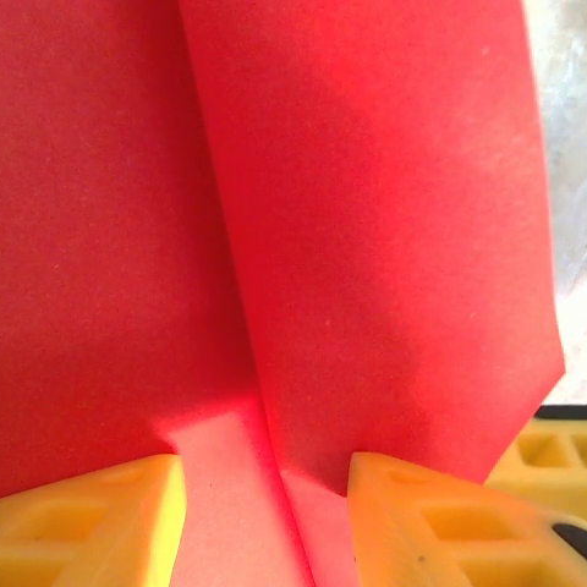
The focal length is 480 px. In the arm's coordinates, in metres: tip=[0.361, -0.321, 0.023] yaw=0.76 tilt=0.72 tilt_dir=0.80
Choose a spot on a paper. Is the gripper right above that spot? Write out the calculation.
Paper: at (363, 219)
Where the gripper would land: (253, 466)
Gap right in the picture ≈ 0.016 m
Gap up in the picture ≈ 0.049 m
Picture right, in the arm's axes = (cos(yaw), sin(yaw)) = (cos(0.76), sin(0.76)) = (0.725, 0.689)
Picture up, in the arm's axes = (-sin(yaw), cos(yaw)) = (-0.689, 0.725)
Move = gap right × picture right + gap up × picture up = 0.016 × (0.725, 0.689) + 0.049 × (-0.689, 0.725) = (-0.022, 0.047) m
Goal = tip + move = (0.361, -0.321) + (-0.022, 0.047) = (0.339, -0.274) m
Distance to move = √((-0.022)² + 0.047²) = 0.052 m
Lined up (within 0.02 m)? 0.052 ≥ 0.02, so no
